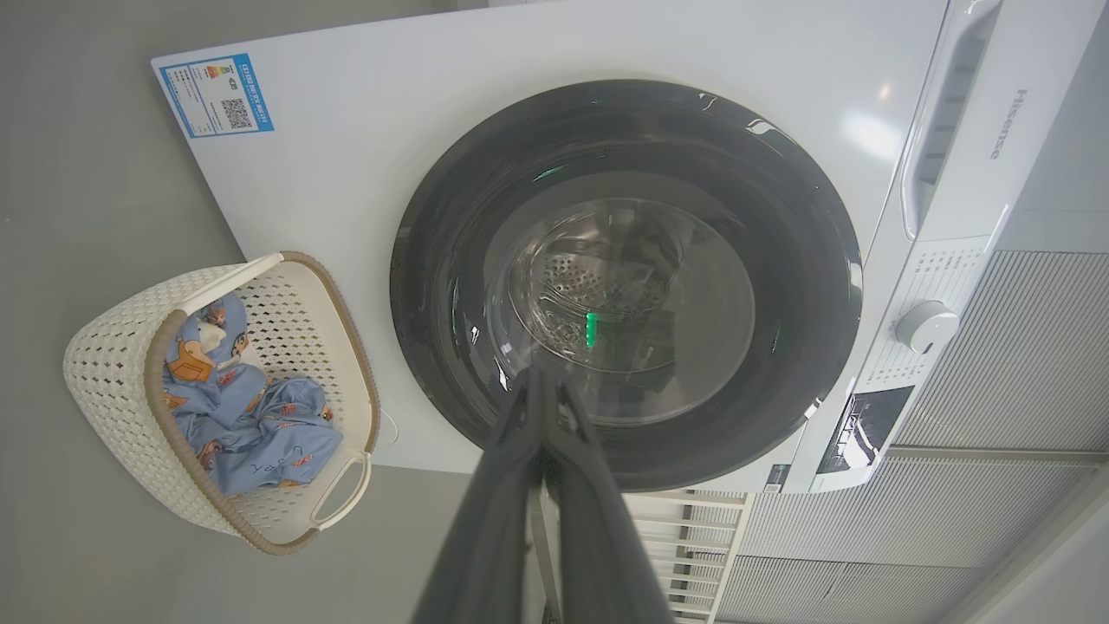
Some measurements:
Prompt: How wide does the hand have to open to take the control knob at (925, 325)?
Response: approx. 5.1cm

